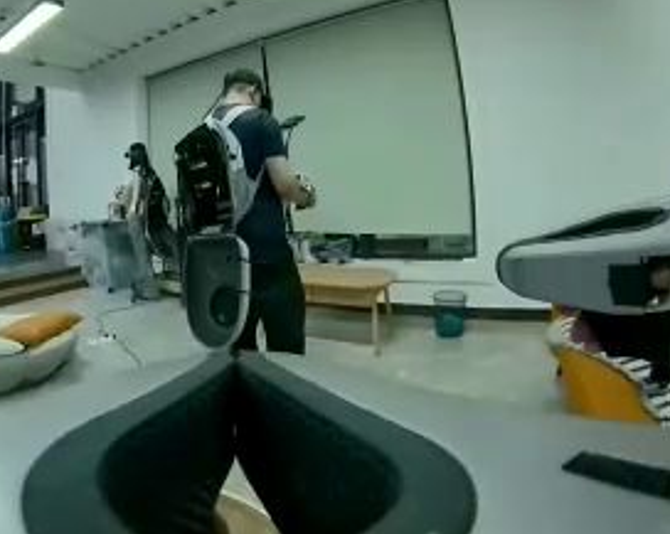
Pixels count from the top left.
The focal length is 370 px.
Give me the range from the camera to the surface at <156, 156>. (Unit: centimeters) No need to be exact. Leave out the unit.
398
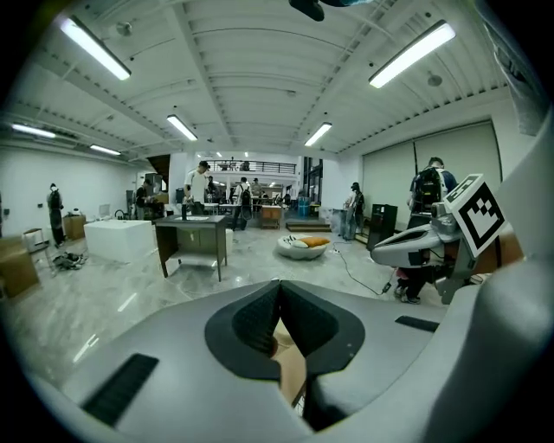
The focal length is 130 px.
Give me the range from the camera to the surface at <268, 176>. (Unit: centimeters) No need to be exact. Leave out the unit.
595
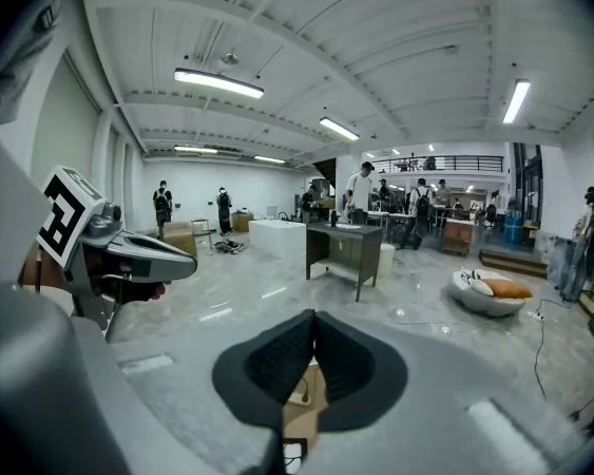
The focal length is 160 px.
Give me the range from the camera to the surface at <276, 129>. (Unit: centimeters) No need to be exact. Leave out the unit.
351
